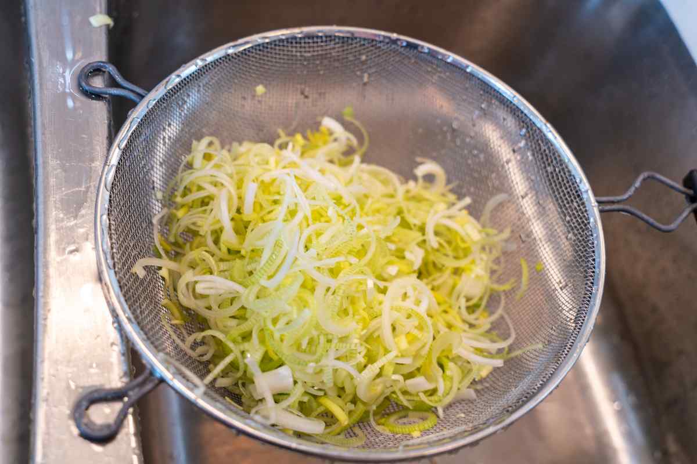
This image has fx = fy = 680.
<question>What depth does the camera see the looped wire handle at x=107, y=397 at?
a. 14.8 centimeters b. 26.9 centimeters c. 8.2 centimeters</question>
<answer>b</answer>
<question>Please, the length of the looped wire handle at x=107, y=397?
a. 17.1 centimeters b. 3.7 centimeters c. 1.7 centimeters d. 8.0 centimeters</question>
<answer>b</answer>
